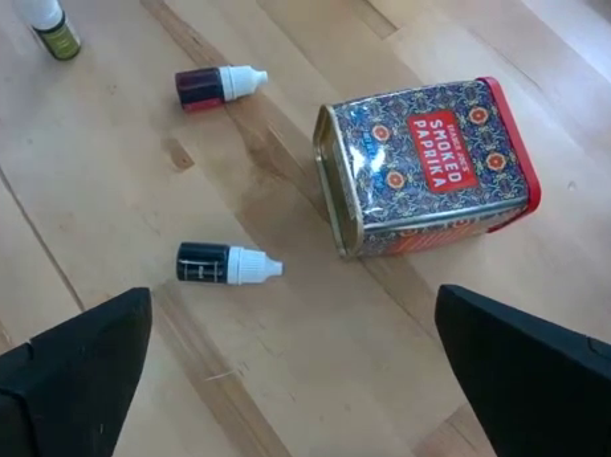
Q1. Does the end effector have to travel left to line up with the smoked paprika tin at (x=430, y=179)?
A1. No

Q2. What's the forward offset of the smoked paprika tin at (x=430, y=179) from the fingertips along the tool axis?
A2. The smoked paprika tin at (x=430, y=179) is 3.2 in ahead.

